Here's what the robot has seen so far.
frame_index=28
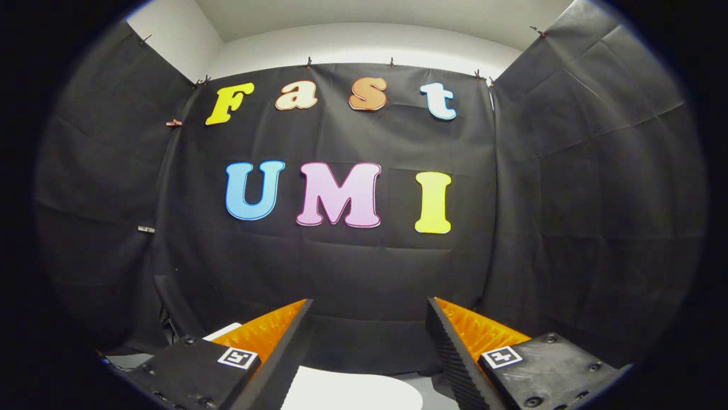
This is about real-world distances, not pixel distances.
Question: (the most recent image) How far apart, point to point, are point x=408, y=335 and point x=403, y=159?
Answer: 955 millimeters.

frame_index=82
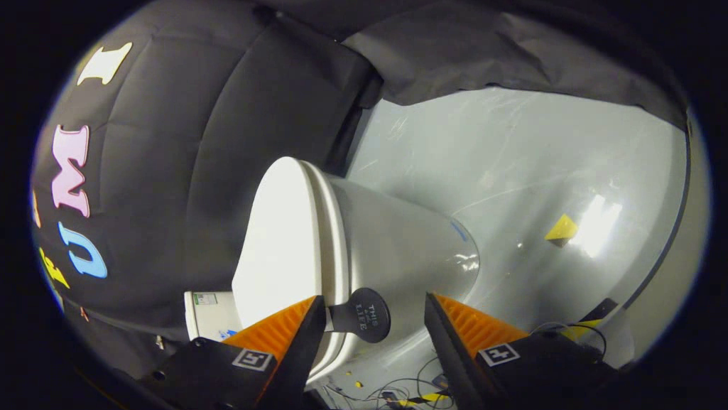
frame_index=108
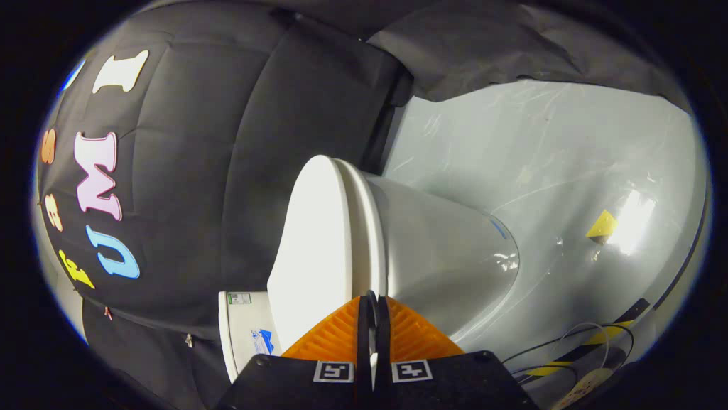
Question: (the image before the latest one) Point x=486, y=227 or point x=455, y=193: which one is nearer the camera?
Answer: Point x=486, y=227.

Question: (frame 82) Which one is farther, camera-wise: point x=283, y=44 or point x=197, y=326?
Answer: Point x=283, y=44.

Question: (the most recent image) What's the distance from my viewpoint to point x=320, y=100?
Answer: 663 millimeters.

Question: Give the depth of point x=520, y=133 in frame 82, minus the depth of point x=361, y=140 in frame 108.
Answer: -433 millimeters.

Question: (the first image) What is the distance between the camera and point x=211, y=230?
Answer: 981 millimeters.

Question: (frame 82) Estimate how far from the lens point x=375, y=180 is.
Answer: 732 millimeters.

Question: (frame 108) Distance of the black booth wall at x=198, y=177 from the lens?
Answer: 612 millimeters.

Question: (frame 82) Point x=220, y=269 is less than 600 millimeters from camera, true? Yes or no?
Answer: No.

